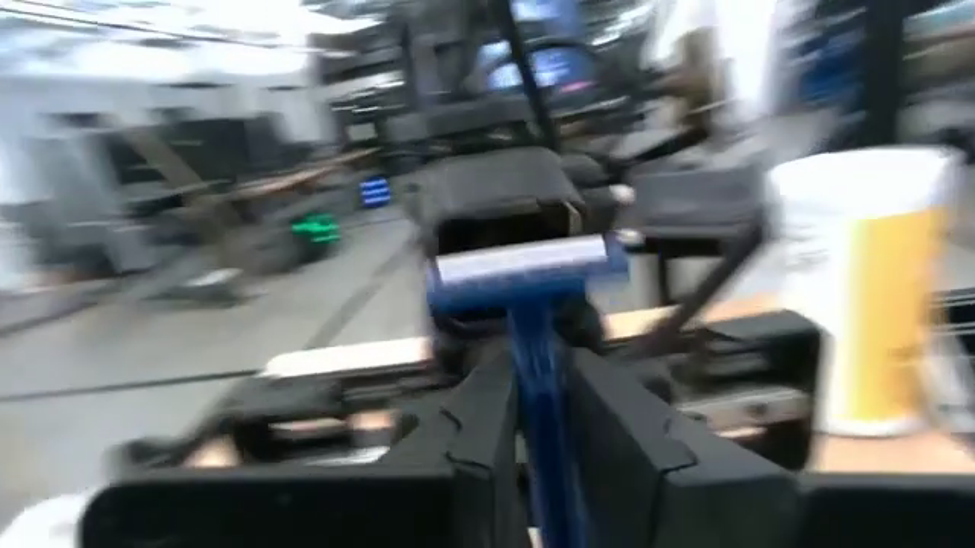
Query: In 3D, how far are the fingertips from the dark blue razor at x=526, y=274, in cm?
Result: ~2.4 cm
